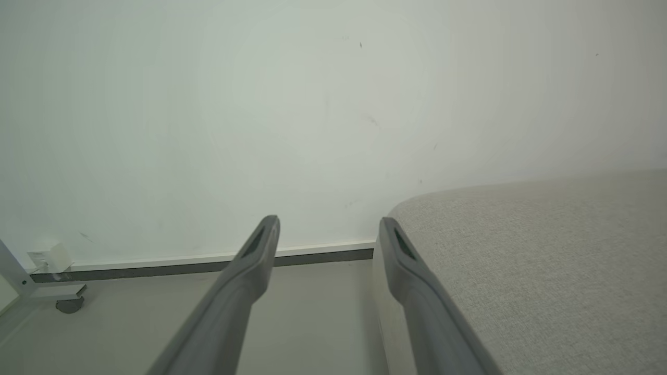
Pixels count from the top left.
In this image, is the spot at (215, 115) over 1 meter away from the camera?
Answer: no
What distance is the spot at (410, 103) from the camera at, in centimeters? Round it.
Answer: The camera is 60 centimeters from the spot at (410, 103).
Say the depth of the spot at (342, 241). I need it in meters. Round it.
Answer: Depth: 0.79 meters.
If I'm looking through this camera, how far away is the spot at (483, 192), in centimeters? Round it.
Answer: It's about 41 centimeters away.
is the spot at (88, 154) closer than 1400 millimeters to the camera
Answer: yes
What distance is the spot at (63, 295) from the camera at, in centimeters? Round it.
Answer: 68 centimeters.
